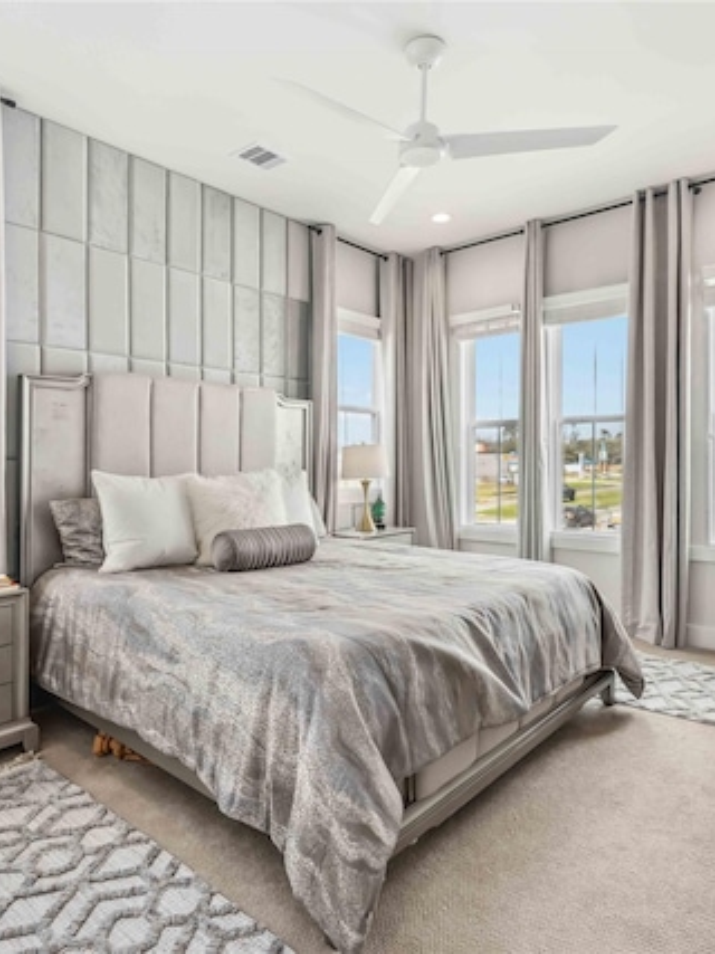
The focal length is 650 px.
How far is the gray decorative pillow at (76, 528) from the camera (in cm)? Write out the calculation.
Edges: (76, 497), (76, 565)
Real size ≈ 32.9 cm
Apparent size = 565 − 497 = 68 px
Depth = focal length × real size / apparent size = 650 × 32.9 / 68 = 314.5 cm
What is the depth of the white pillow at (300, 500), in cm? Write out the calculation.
Edges: (300, 470), (319, 537)
Real size ≈ 41.6 cm
Apparent size = √((319 − 300)² + (537 − 470)²) = 70 px
Depth = focal length × real size / apparent size = 650 × 41.6 / 70 = 386.3 cm
